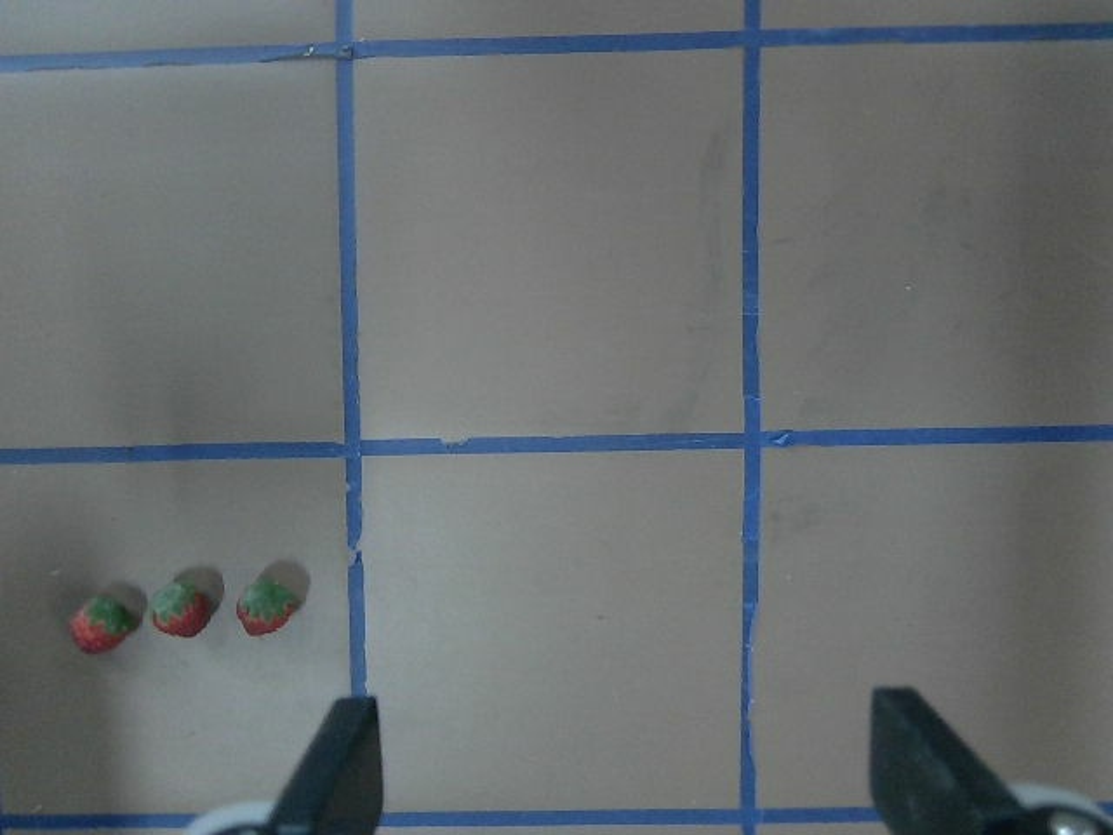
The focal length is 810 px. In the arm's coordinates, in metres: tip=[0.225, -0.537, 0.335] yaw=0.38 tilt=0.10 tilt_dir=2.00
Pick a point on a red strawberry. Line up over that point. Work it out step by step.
Red strawberry: pixel (101, 621)
Going straight down, the gripper lands at: (589, 512)
Offset right in the picture ≈ -0.292 m
Offset up in the picture ≈ -0.055 m
Picture right, in the arm's axes = (cos(yaw), sin(yaw)) = (cos(0.38), sin(0.38)) = (0.929, 0.371)
Picture up, in the arm's axes = (-sin(yaw), cos(yaw)) = (-0.371, 0.929)
Move = offset right * picture right + offset up * picture up = -0.292 * (0.929, 0.371) + (-0.055) * (-0.371, 0.929) = (-0.251, -0.159) m
New position = tip + move = (0.225, -0.537) + (-0.251, -0.159) = (-0.026, -0.696) m
Length of the move = sqrt((-0.251)^2 + (-0.159)^2) = 0.297 m
Lined up already (within 0.02 m)? 0.297 >= 0.02, so no
